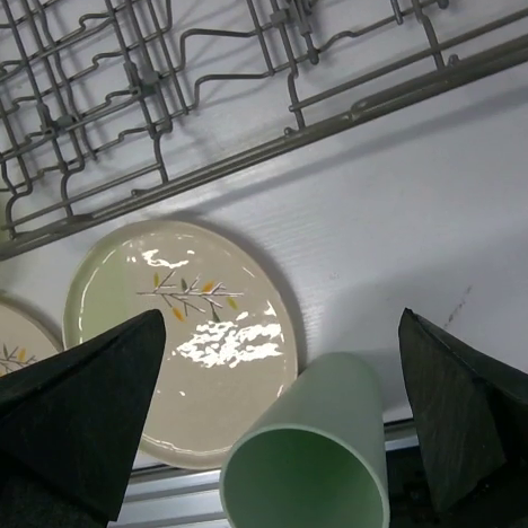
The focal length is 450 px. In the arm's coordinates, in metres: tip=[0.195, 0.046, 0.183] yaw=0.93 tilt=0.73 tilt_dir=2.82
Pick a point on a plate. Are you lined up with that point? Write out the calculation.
Plate: pixel (230, 354)
Spot straight below the gripper: (357, 248)
Error right in the picture ≈ -0.095 m
Error up in the picture ≈ -0.086 m
Picture right, in the arm's axes = (cos(yaw), sin(yaw)) = (cos(0.93), sin(0.93)) = (0.598, 0.802)
Picture up, in the arm's axes = (-sin(yaw), cos(yaw)) = (-0.802, 0.598)
Move = error right * picture right + error up * picture up = -0.095 * (0.598, 0.802) + (-0.086) * (-0.802, 0.598) = (0.012, -0.128) m
Target = tip + move = (0.195, 0.046) + (0.012, -0.128) = (0.207, -0.082) m
Distance to move = sqrt(0.012^2 + (-0.128)^2) = 0.129 m
Lined up (within 0.02 m)? 0.129 >= 0.02, so no
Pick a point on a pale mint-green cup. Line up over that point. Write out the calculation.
Pale mint-green cup: pixel (305, 475)
Spot straight below the gripper: (357, 248)
Error right in the picture ≈ -0.018 m
Error up in the picture ≈ -0.132 m
Picture right, in the arm's axes = (cos(yaw), sin(yaw)) = (cos(0.93), sin(0.93)) = (0.598, 0.802)
Picture up, in the arm's axes = (-sin(yaw), cos(yaw)) = (-0.802, 0.598)
Move = error right * picture right + error up * picture up = -0.018 * (0.598, 0.802) + (-0.132) * (-0.802, 0.598) = (0.095, -0.093) m
Target = tip + move = (0.195, 0.046) + (0.095, -0.093) = (0.290, -0.047) m
Distance to move = sqrt(0.095^2 + (-0.093)^2) = 0.133 m
Lined up before moving (within 0.02 m)? 0.133 >= 0.02, so no
